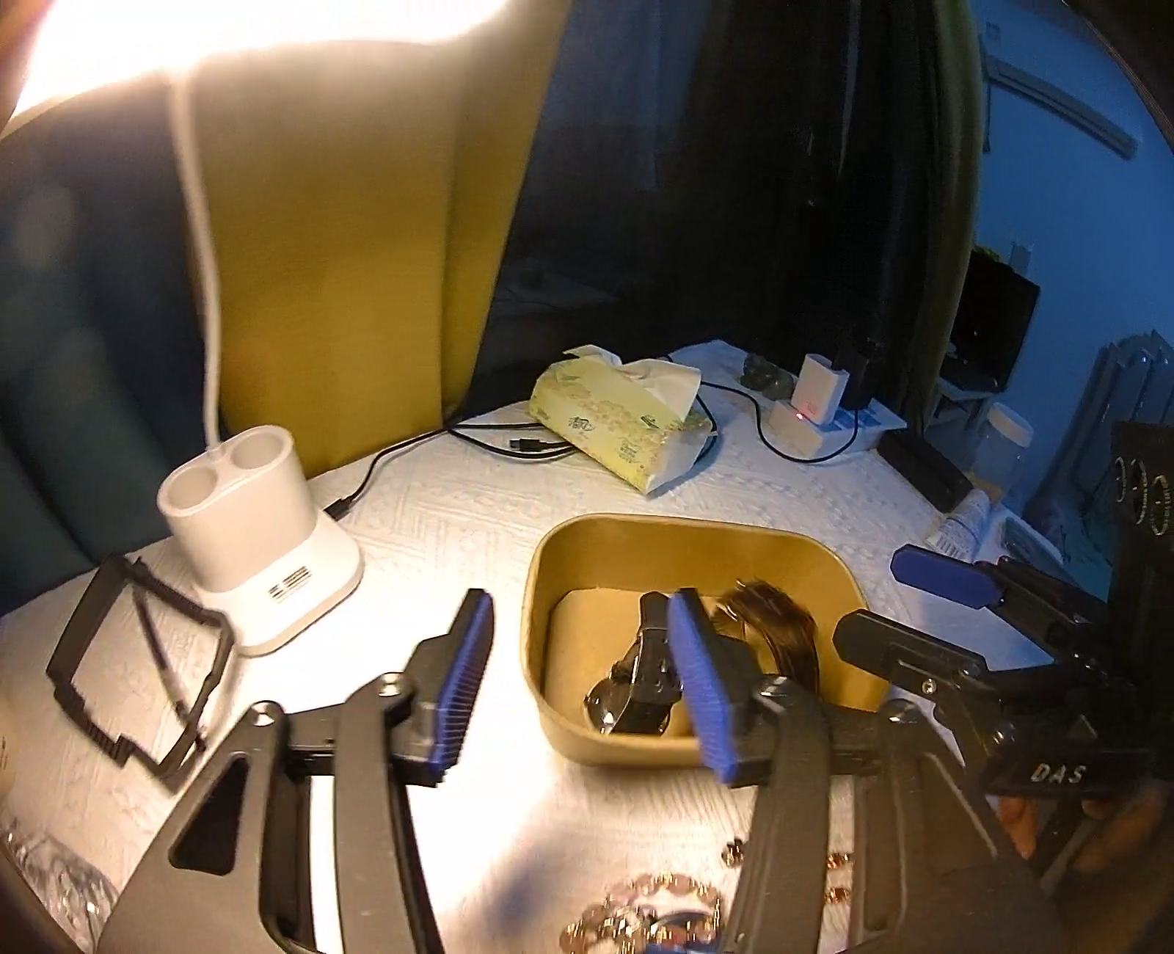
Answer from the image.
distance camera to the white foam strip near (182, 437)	No white foam strip visible.
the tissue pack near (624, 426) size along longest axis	0.13 m.
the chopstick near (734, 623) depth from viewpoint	Chopstick not found.
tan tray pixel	(742, 534)
